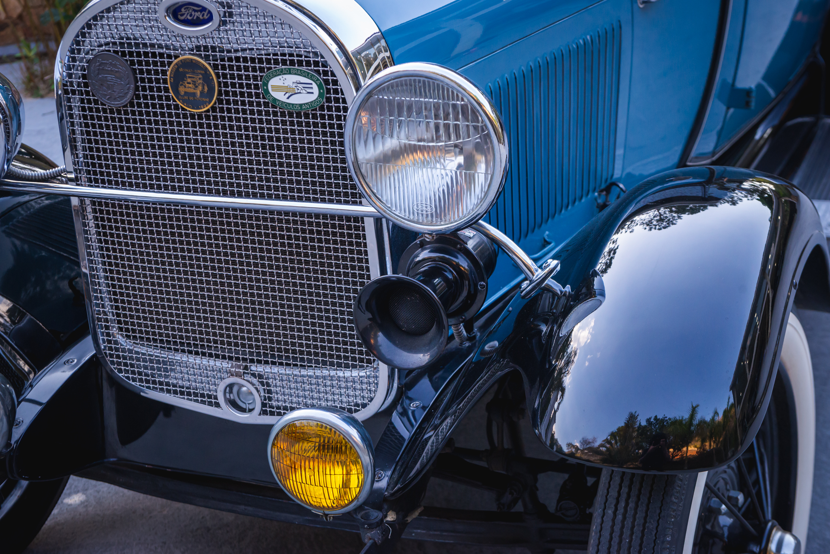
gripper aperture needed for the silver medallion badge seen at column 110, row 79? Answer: 0.09 meters
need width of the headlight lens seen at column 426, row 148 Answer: 0.22 meters
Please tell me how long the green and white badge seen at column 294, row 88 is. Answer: 0.09 meters
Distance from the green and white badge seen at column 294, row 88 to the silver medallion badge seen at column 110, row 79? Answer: 0.28 meters
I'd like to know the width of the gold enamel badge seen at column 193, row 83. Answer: 0.08 meters
